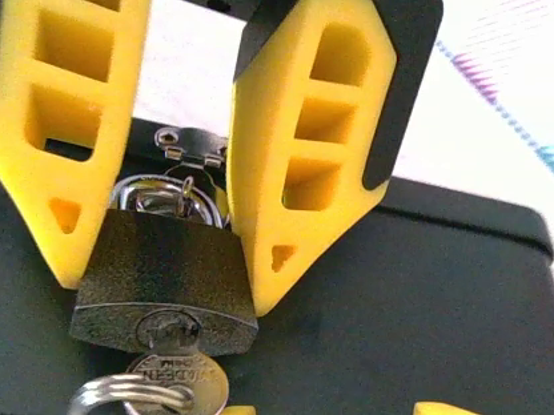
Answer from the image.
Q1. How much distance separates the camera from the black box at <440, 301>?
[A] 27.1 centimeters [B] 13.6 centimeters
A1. B

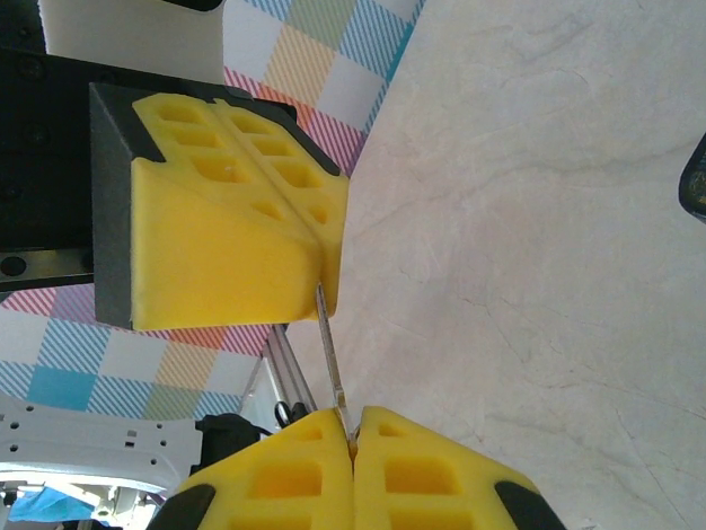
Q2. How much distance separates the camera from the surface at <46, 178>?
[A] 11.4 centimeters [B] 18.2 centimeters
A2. A

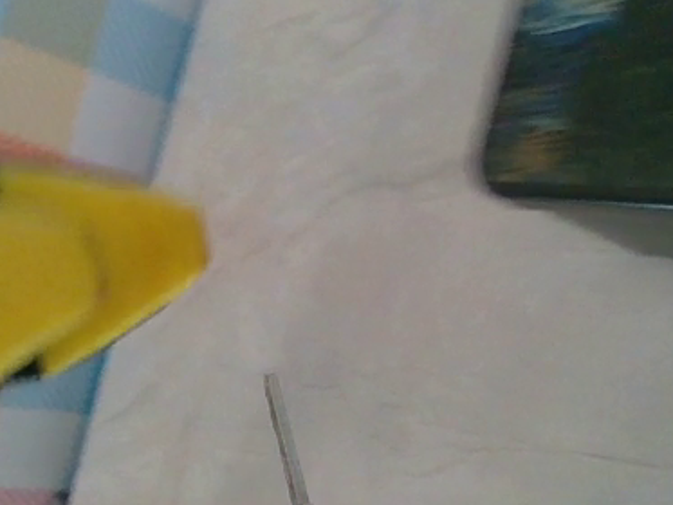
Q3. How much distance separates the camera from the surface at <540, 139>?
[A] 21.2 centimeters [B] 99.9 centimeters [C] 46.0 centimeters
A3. A

